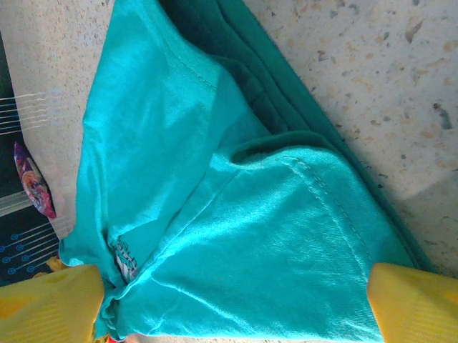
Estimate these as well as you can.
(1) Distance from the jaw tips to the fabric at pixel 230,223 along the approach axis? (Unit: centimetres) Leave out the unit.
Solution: 5.5
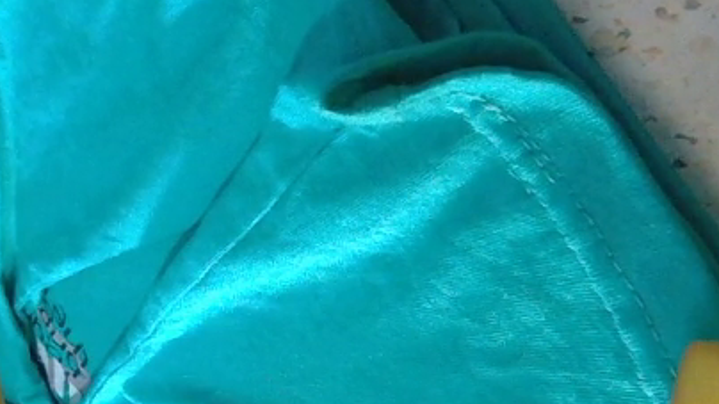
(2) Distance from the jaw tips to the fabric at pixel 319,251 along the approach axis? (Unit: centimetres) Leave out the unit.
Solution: 6.0
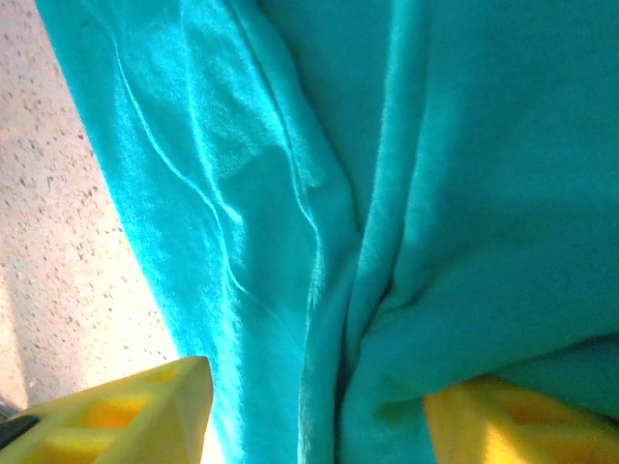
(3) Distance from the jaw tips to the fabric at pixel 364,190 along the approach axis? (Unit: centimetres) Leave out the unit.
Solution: 1.5
